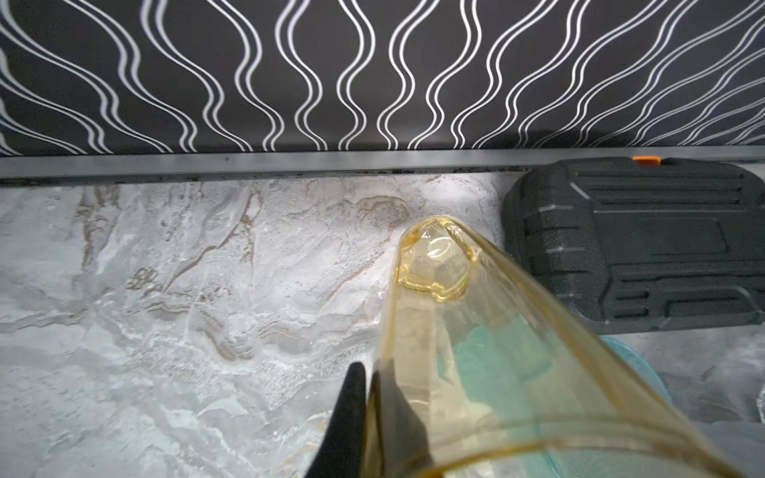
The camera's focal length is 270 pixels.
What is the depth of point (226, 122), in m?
0.254
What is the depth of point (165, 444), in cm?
20.2
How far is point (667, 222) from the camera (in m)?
0.226
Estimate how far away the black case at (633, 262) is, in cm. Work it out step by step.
True size ≈ 13.8 cm
Edge pixels: (633, 161), (633, 332)
Apparent size = 332 − 161 = 171 px
Depth = focal length × true size / apparent size = 270 × 13.8 / 171 = 21.8 cm
